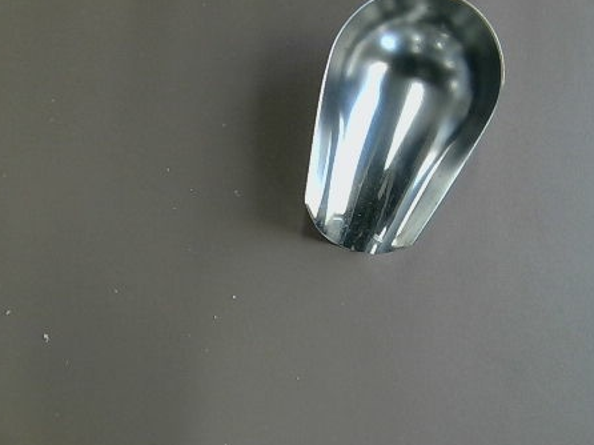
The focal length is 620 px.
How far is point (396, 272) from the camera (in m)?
0.371
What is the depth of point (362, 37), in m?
0.346
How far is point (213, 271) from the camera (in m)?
0.369
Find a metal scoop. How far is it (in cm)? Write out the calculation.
Position in the image: (412, 83)
Opposite edges: (325, 74), (485, 124)
Apparent size = sqrt((485 - 325)**2 + (124 - 74)**2) = 168 px
Real size ~ 9.4 cm
Depth = focal length * real size / apparent size = 620 * 9.4 / 168 = 34.7 cm
